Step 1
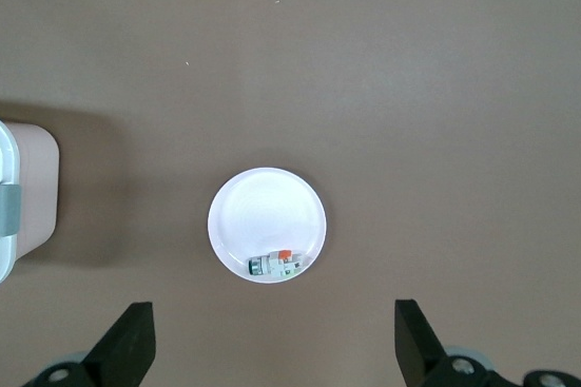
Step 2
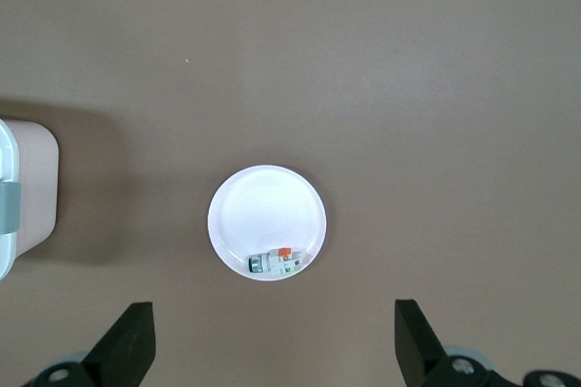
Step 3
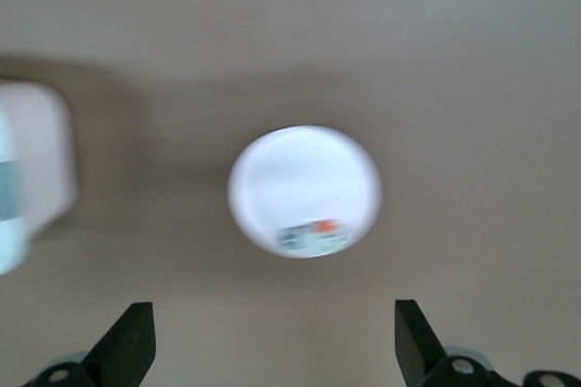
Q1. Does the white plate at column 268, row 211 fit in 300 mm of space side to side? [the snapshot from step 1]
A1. Yes.

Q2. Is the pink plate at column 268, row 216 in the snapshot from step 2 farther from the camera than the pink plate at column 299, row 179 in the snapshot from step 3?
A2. Yes.

